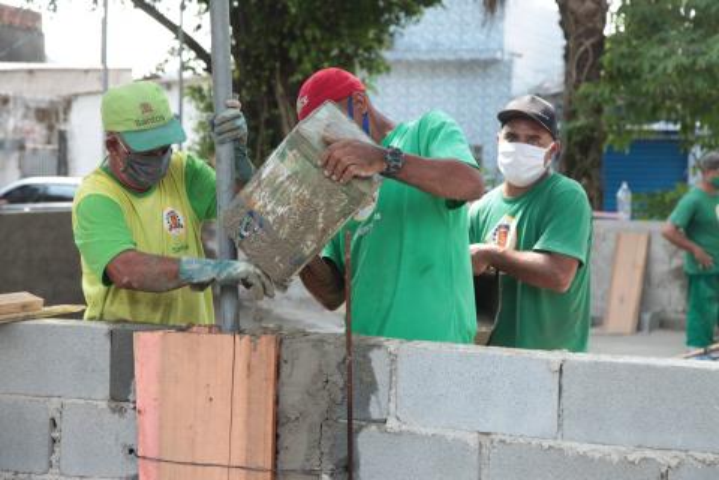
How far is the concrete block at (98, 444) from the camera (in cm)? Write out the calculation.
Opposite edges: (60, 439), (136, 439)
Actual size ~ 25.0 cm
Size in pixels = 136 - 60 = 76 px
Focal length ~ 2030 px
Depth = focal length * actual size / size in pixels = 2030 * 25.0 / 76 = 667.8 cm
